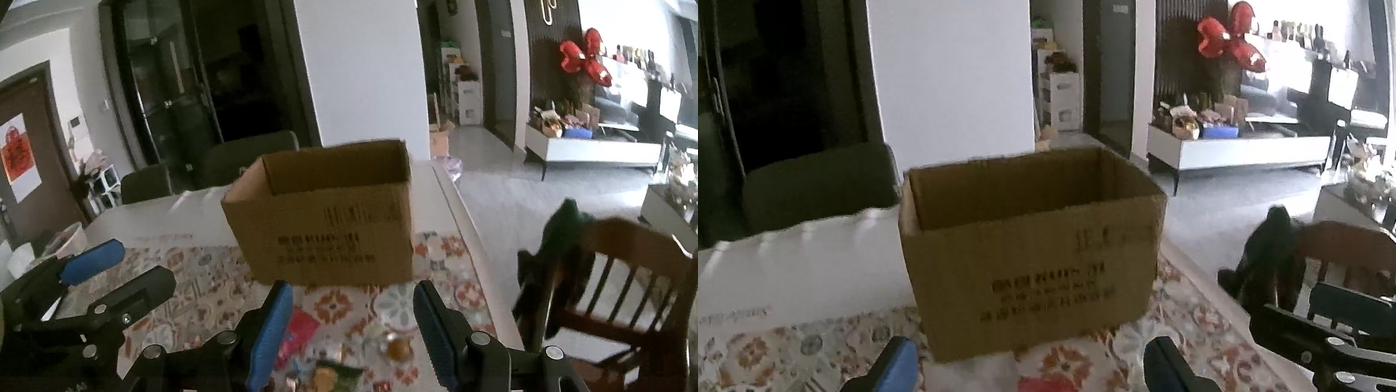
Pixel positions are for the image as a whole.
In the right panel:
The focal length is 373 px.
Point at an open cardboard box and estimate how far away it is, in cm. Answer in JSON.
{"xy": [1035, 257], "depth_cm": 30.6}
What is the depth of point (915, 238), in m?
0.27
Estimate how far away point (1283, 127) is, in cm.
254.4
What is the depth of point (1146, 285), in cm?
35.9
